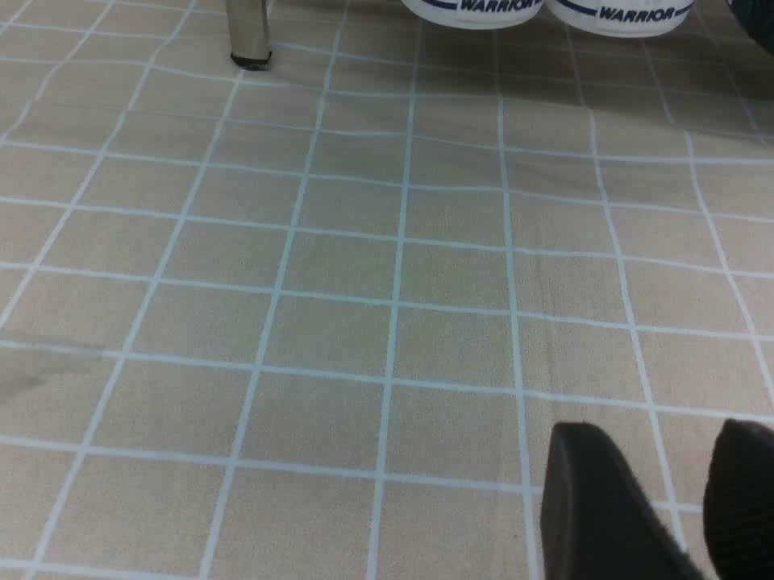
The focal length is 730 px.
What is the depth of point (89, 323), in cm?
26.5
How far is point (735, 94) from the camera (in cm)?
43.6
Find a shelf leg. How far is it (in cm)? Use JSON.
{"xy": [249, 33], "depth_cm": 39.9}
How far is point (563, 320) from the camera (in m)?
0.284
